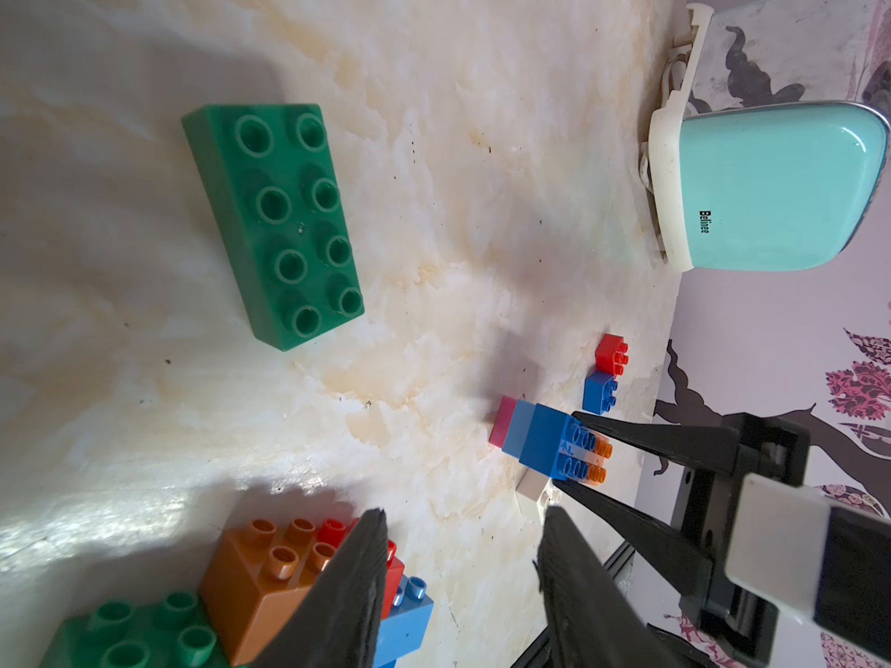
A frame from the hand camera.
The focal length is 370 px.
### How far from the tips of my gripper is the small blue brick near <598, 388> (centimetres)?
30.6

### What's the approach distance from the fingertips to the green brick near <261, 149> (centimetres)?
4.3

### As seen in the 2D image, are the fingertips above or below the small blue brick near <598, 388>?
below

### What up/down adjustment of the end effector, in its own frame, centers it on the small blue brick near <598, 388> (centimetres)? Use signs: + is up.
-13.3

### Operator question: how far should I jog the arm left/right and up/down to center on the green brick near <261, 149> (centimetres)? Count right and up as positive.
(-5.1, 8.1)

